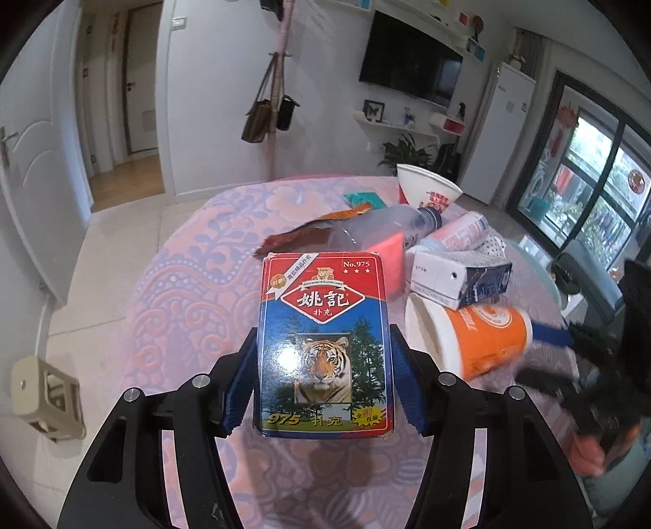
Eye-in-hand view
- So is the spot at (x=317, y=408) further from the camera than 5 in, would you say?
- no
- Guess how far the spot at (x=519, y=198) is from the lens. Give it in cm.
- 244.1 cm
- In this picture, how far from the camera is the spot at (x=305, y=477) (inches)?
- 4.8 in
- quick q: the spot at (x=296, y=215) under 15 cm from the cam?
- no
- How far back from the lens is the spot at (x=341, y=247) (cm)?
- 22.9 cm
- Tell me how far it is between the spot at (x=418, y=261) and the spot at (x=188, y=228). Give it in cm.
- 26.7 cm
